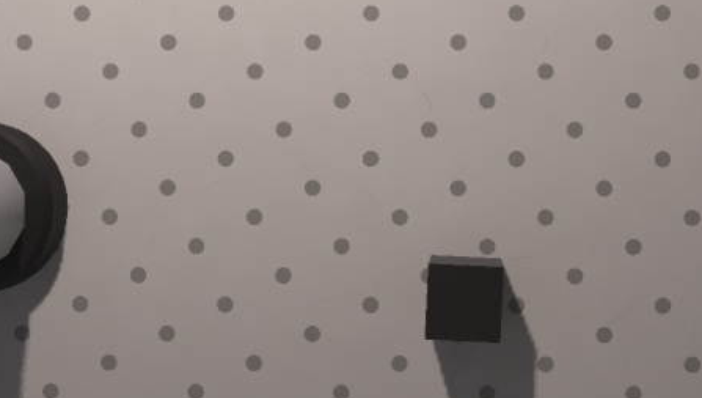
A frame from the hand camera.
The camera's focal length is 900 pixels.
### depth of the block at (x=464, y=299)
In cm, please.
43.9 cm

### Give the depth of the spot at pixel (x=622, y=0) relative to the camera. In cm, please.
45.7 cm

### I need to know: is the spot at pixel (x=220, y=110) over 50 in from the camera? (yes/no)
no

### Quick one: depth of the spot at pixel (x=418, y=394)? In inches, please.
18.9 in

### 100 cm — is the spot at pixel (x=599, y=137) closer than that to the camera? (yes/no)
yes

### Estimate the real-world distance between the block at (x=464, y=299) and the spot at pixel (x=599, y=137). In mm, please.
112 mm

